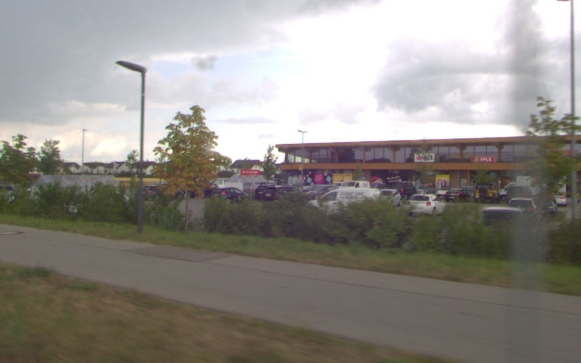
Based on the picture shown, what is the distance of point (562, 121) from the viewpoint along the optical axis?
11.6 meters

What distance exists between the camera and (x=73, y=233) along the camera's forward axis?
39.7ft

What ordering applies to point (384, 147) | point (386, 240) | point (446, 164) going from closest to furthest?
point (386, 240)
point (446, 164)
point (384, 147)

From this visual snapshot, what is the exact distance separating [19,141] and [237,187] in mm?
20737

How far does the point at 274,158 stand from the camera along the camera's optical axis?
4176 centimetres

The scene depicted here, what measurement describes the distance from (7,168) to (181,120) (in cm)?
1417

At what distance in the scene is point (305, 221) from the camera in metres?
12.3

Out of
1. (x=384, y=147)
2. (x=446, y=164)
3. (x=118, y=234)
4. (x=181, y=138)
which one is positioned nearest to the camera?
(x=118, y=234)

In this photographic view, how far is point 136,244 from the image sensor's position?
1013cm

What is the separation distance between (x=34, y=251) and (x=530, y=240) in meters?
9.61

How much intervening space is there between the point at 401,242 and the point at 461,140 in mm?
61365

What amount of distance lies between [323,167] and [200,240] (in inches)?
2629

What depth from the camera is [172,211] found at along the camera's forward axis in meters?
17.8

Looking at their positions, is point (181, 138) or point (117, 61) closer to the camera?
point (117, 61)

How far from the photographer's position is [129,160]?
8128 centimetres

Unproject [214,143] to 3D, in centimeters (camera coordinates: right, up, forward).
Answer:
(-314, 151, 1896)

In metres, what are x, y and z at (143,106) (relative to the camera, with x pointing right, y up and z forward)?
(-3.59, 1.77, 11.28)

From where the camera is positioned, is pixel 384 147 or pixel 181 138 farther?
pixel 384 147

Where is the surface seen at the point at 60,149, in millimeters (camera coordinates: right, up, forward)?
(-35294, 4837, 71745)

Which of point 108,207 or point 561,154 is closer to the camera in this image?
point 561,154

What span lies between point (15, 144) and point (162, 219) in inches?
637

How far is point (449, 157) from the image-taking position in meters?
72.4

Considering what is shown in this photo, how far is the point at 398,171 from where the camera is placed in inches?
2746
